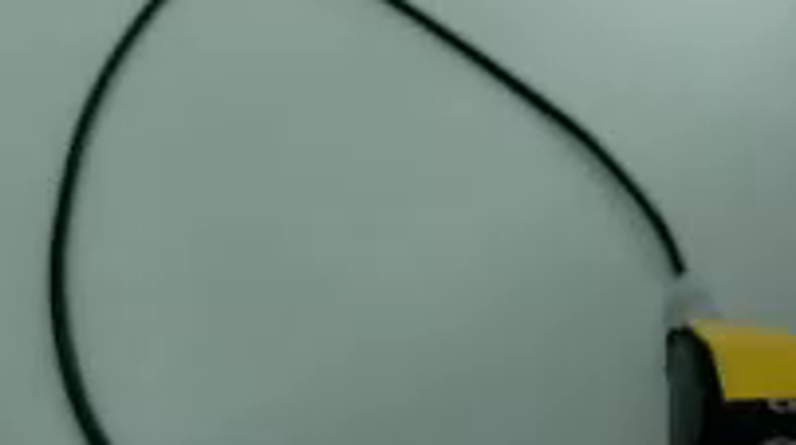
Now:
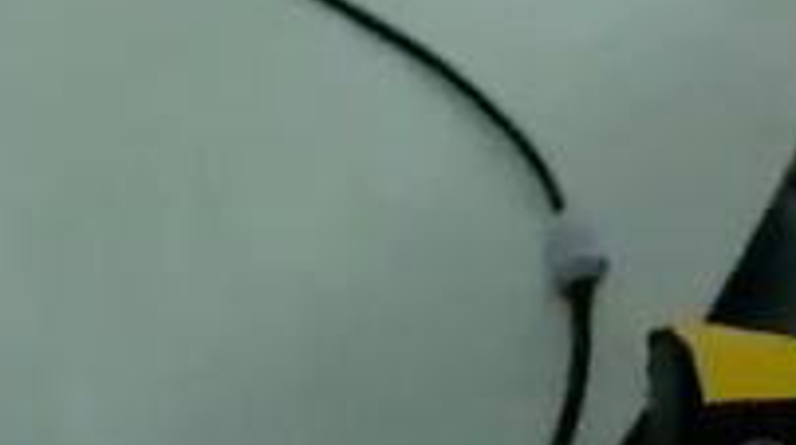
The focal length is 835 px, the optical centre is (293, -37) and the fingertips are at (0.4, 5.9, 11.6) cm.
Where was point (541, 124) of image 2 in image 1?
[668, 195]
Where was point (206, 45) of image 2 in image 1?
[372, 90]
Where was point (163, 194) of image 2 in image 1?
[325, 218]
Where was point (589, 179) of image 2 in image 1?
[706, 249]
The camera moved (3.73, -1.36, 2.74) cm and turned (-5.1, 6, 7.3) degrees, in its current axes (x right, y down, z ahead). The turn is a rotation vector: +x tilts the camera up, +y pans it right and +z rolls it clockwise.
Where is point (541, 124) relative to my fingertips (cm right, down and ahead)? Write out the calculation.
Same point in image 1: (668, 195)
Lens distortion: too large to triangulate
Depth by eye ≈ 35.8 cm
Right of the camera ≈ 11.1 cm
Down from the camera ≈ 7.2 cm
From the fingertips = (right, down, depth) − fingertips = (11.1, 7.2, 35.8) − (0.4, 5.9, 11.6) = (10.7, 1.3, 24.2) cm
Between the fingers? no
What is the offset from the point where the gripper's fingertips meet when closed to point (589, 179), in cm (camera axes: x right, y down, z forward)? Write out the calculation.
Same point in image 1: (706, 249)
Lens distortion: too large to triangulate
Depth by eye ≈ 33.5 cm
Right of the camera ≈ 12.7 cm
Down from the camera ≈ 9.3 cm
From the fingertips = (right, down, depth) − fingertips = (12.7, 9.3, 33.5) − (0.4, 5.9, 11.6) = (12.3, 3.4, 21.9) cm
Between the fingers? no
